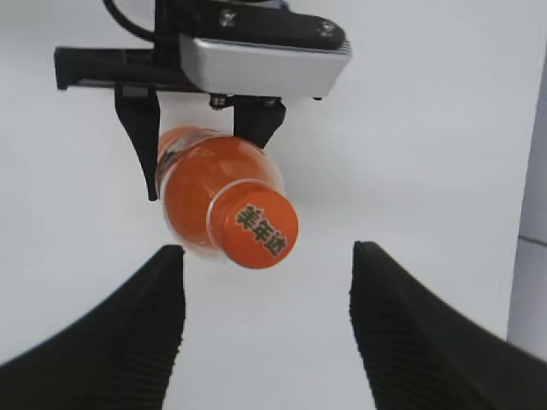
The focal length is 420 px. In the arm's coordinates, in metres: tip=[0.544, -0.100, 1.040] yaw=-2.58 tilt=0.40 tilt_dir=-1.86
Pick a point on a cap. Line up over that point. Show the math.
Cap: pixel (255, 224)
Spot straight below the gripper: (244, 248)
Offset right in the image ≈ 0.004 m
Offset up in the image ≈ 0.008 m
Image right, in the arm's axes = (cos(yaw), sin(yaw)) = (cos(-2.58), sin(-2.58)) = (-0.846, -0.533)
Image up, in the arm's axes = (-sin(yaw), cos(yaw)) = (0.533, -0.846)
Move = offset right × image right + offset up × image up = 0.004 × (-0.846, -0.533) + 0.008 × (0.533, -0.846) = (0.001, -0.009) m
Goal = tip + move = (0.544, -0.100) + (0.001, -0.009) = (0.545, -0.109) m
Distance to move = √(0.001² + (-0.009)²) = 0.009 m
Lined up already (within 0.02 m)? 0.009 < 0.02, so yes
